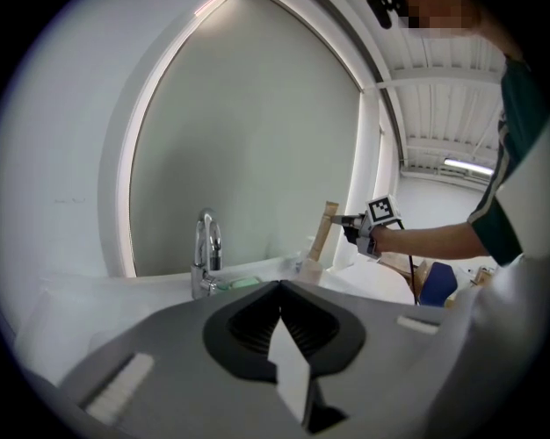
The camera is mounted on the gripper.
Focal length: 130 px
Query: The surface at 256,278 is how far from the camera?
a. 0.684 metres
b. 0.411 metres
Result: b
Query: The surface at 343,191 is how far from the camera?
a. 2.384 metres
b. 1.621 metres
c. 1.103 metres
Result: c
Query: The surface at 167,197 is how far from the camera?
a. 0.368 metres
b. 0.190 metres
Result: a
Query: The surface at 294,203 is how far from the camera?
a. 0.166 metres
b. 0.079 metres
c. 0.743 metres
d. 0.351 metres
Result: c
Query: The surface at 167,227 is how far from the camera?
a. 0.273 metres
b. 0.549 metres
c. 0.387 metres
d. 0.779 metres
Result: c
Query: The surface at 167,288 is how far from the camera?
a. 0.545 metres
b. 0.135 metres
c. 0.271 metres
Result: c
